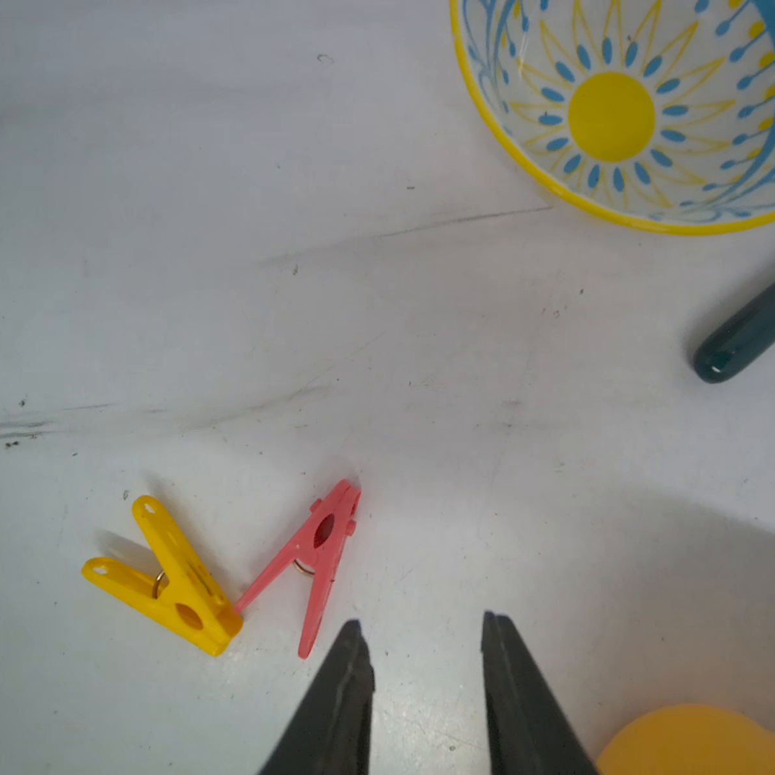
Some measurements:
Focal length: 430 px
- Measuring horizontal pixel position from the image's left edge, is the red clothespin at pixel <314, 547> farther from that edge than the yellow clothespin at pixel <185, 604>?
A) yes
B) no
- A
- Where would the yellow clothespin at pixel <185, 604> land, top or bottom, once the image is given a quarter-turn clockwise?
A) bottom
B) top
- B
